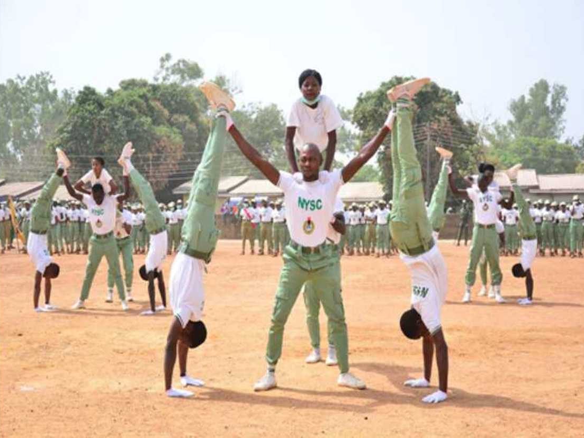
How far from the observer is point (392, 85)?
145 feet

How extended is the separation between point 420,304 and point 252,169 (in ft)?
211

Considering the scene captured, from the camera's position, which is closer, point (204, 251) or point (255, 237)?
point (204, 251)

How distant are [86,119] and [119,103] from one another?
2965 mm

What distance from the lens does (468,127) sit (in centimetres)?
4541

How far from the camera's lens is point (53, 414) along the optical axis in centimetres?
650

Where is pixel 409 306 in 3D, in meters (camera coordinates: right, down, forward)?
(2.42, 1.81, 14.17)

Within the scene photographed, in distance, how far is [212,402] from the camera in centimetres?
702

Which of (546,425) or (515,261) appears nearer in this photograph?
(546,425)

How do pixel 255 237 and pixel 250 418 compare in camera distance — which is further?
pixel 255 237

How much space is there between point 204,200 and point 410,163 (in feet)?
7.37

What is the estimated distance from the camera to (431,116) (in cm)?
4441

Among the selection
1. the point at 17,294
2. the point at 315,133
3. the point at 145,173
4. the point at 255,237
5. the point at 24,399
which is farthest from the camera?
the point at 145,173

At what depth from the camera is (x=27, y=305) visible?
14787mm

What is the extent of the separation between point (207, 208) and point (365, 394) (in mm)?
2627

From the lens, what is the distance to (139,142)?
5240 centimetres

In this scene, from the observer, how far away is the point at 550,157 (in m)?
75.4

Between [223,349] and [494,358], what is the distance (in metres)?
3.74

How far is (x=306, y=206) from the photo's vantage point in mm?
7391

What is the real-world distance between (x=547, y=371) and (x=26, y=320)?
29.8ft

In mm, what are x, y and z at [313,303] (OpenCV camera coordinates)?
(275, 1094, 8891)

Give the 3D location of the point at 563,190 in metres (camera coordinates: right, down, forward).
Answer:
(18.47, -1.91, 46.63)

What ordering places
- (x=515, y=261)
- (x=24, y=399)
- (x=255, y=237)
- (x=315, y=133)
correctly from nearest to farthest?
(x=24, y=399) → (x=315, y=133) → (x=515, y=261) → (x=255, y=237)
